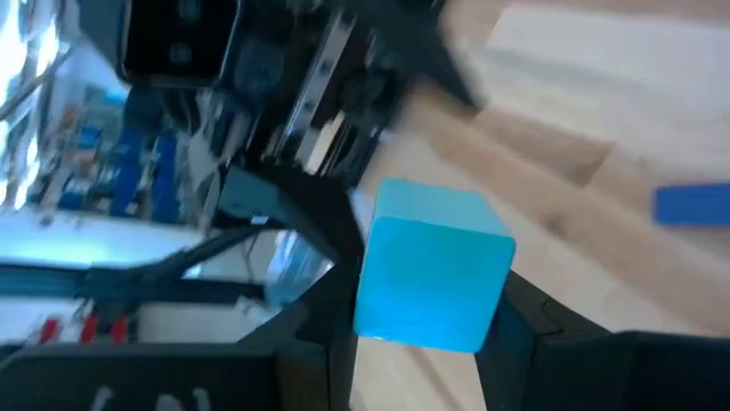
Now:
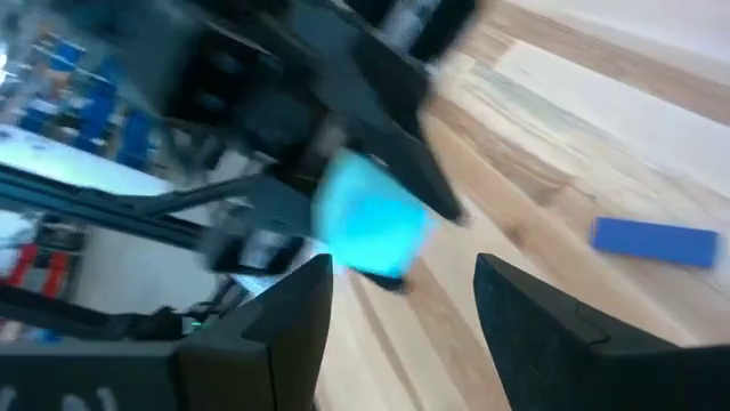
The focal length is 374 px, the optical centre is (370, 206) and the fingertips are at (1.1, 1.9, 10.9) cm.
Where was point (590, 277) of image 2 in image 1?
[662, 260]
